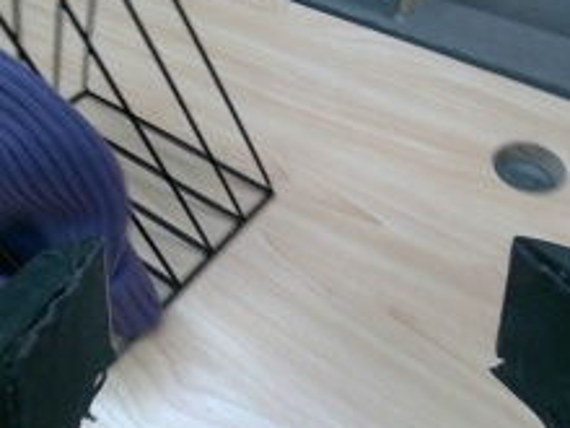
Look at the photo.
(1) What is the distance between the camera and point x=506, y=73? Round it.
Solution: 55 inches or so.
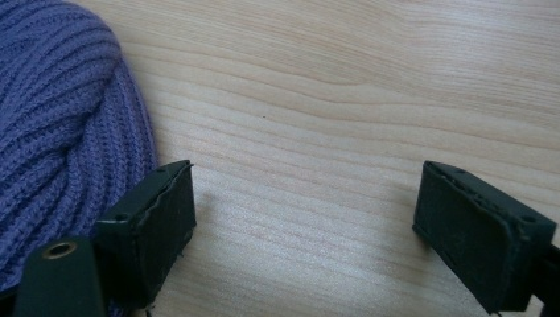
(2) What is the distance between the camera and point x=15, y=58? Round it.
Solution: 4 inches or so.
